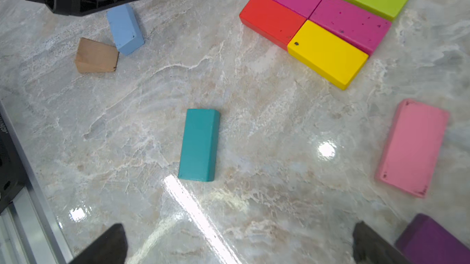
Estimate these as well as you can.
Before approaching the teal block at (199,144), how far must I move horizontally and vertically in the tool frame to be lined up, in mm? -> The gripper should go 41 millimetres left and 36 millimetres down.
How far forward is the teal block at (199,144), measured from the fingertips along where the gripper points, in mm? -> 109 millimetres in the pointing direction.
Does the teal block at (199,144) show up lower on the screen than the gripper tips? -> No.
